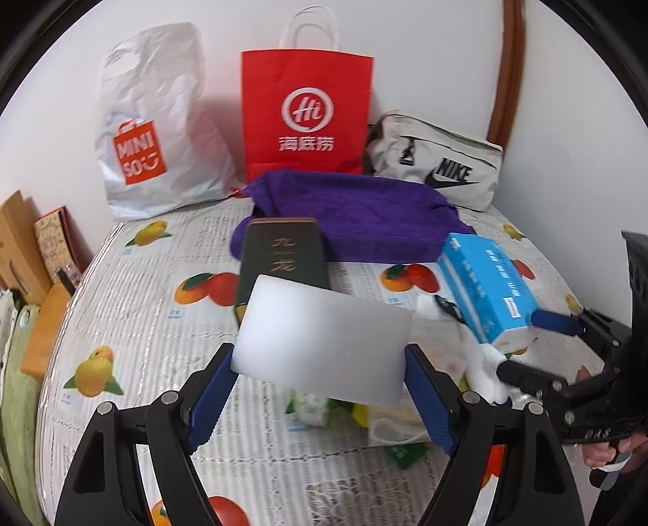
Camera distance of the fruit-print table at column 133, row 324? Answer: 21.9 cm.
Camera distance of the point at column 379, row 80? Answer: 42.7 cm.
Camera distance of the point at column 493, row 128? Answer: 52.6 cm.
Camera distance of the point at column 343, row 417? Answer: 18.0 cm.
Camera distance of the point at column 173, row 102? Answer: 23.4 cm.
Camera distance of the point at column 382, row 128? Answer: 44.2 cm.
